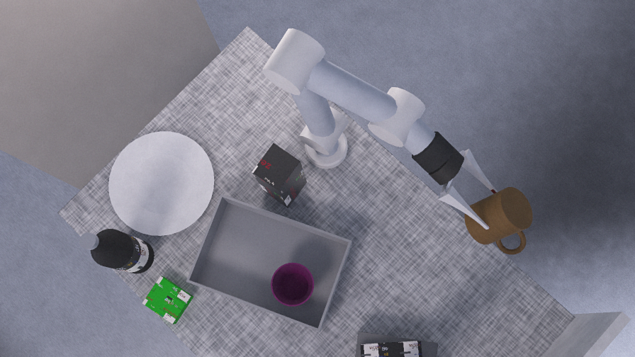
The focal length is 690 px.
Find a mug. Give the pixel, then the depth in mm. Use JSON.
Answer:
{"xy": [501, 218], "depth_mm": 1227}

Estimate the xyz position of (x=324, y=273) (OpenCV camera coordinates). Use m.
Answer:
(0.016, 0.210, 1.519)

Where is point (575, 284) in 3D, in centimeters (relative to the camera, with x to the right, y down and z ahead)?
(78.1, 32.1, 209.4)

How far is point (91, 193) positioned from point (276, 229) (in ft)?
1.432

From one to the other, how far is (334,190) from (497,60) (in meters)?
0.976

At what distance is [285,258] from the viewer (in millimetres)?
1531

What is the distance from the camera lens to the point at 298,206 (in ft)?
5.107

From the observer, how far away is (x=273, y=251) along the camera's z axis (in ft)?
5.037

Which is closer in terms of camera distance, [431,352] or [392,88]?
[392,88]

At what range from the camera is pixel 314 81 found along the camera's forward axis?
1.116 metres

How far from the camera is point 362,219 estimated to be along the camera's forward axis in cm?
154.4

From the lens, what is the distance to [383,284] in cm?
151.1

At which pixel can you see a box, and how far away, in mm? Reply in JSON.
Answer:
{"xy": [280, 175], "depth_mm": 1361}

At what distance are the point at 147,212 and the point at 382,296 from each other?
0.560 metres

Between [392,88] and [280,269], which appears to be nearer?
[392,88]

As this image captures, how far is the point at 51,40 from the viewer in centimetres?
157.0

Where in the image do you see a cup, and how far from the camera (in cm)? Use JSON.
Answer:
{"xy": [292, 284], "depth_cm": 151.4}

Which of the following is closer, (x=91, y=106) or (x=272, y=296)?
(x=272, y=296)

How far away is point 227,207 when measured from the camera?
156.1 centimetres

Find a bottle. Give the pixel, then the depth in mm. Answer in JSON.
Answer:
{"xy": [118, 251], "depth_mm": 1345}

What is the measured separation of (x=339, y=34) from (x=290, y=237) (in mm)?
985
